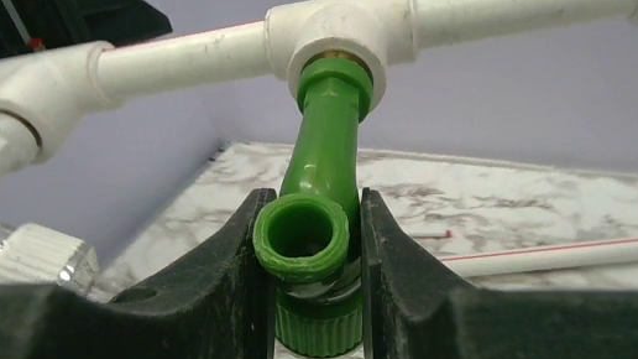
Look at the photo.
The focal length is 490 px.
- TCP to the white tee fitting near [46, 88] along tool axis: 8 cm
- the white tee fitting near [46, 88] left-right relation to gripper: left
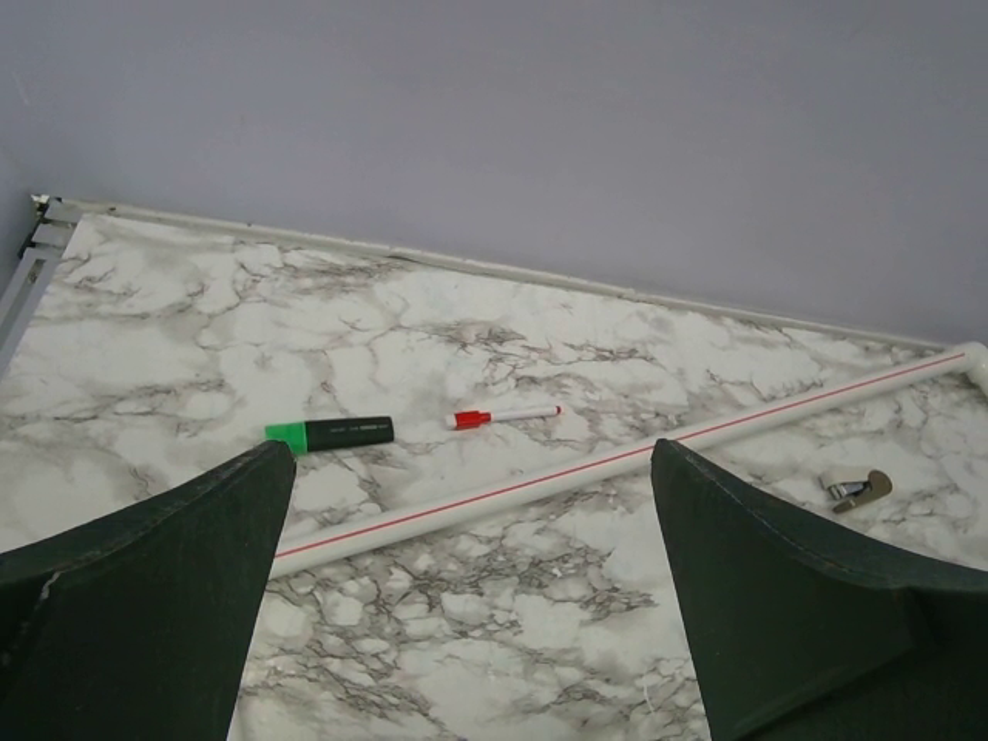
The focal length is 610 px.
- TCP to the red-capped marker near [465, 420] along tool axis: 24 cm
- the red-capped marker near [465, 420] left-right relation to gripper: left
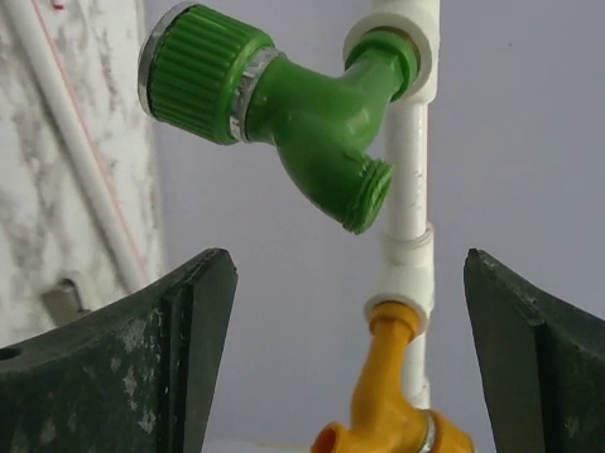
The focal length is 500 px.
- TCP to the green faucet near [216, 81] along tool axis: 3 cm
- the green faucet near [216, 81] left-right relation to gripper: left
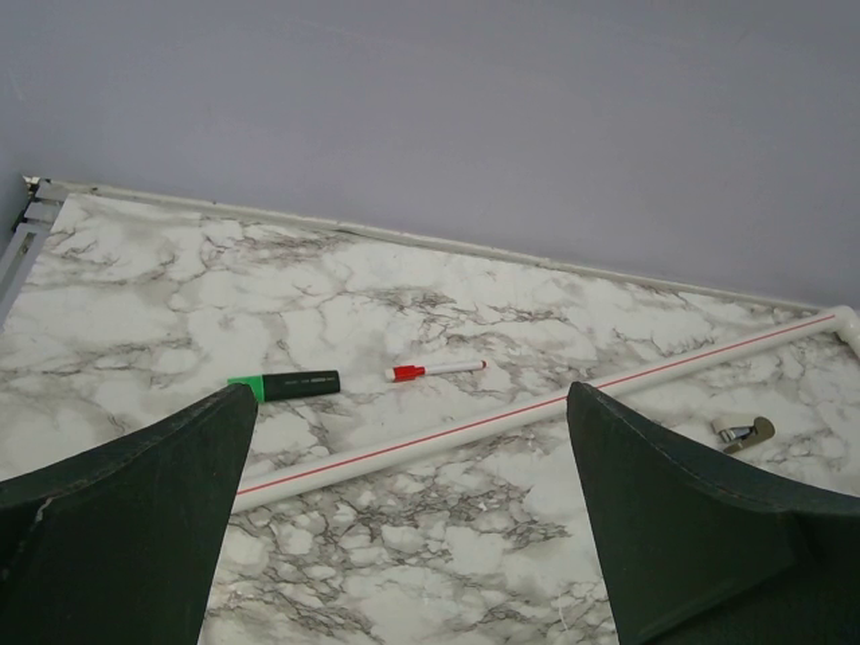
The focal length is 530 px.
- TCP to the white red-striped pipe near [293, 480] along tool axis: 11 cm
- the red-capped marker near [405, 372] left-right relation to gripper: left
